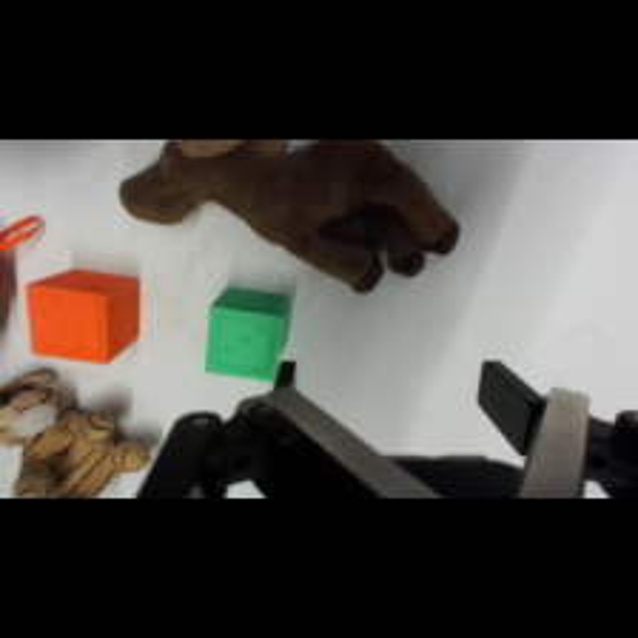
Length of the straight line joining the green block at (249,331) and the red block at (78,314)? Answer: 12.1 cm.
Determine whether the green block at (249,331) is narrower than 3 cm. True or false? Answer: False.
Find the depth of the brown plush toy at (334,203). Answer: 22.7 cm.
